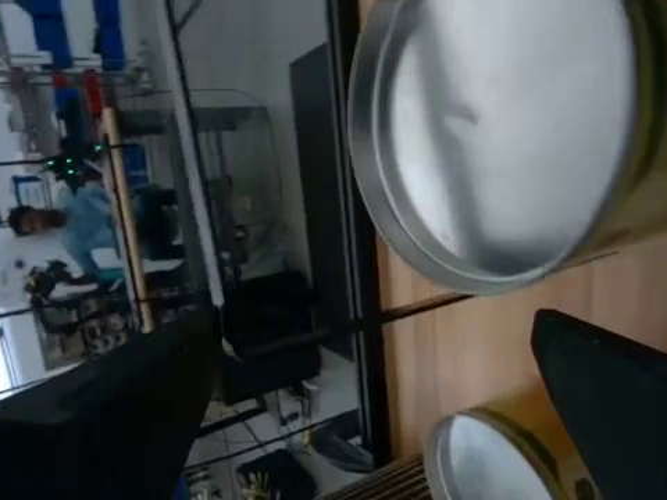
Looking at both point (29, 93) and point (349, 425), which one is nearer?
point (349, 425)

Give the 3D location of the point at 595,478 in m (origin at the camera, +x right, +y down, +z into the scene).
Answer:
(0.051, 0.044, 0.084)

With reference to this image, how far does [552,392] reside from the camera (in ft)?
0.32

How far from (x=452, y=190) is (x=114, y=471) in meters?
0.07

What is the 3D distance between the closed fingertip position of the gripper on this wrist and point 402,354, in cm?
26.0

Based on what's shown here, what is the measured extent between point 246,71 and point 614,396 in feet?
9.45

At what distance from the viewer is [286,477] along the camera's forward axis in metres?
2.85

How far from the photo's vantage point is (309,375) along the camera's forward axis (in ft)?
7.98

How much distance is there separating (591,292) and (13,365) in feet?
12.27

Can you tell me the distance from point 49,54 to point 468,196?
4078 mm

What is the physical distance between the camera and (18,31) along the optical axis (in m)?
3.23

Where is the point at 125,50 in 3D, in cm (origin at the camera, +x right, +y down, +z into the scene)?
(-163.0, -156.8, 357.6)

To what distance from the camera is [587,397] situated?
8.6 cm

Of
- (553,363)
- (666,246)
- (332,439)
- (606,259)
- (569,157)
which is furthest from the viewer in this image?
(332,439)

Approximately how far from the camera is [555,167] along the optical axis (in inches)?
2.70

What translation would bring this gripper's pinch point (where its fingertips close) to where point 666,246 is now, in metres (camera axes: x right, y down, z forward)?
(0.124, -0.022, 0.071)

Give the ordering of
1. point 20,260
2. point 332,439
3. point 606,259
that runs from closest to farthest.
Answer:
1. point 606,259
2. point 332,439
3. point 20,260

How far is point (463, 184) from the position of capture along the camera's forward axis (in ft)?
0.28

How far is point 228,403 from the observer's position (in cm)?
217.0

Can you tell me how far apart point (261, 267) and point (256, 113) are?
931mm

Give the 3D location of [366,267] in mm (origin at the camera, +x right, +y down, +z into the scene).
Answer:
(27, 14, 362)

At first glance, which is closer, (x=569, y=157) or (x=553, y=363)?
(x=569, y=157)

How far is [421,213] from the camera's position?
0.322ft

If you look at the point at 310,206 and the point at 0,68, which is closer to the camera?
the point at 310,206

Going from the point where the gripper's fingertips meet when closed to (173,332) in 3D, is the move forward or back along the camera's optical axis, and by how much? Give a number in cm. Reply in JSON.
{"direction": "back", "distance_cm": 2.1}

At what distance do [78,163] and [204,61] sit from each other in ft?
3.71

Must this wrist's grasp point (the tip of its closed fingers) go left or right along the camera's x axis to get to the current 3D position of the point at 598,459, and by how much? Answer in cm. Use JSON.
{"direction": "right", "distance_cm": 3.7}
